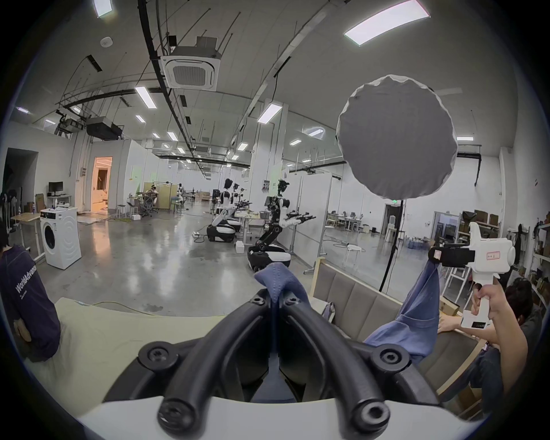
the surface at (225,163) distance to camera: 6.88 m
shallower of the surface at (194,103) and the surface at (229,182): the surface at (229,182)
depth at the surface at (174,319): 0.74 m
3D dist the surface at (279,184) to the surface at (225,163): 5.22 m
the surface at (294,234) distance to camera: 3.63 m
range to the surface at (279,184): 2.63 m
the surface at (367,225) depth estimate: 7.90 m
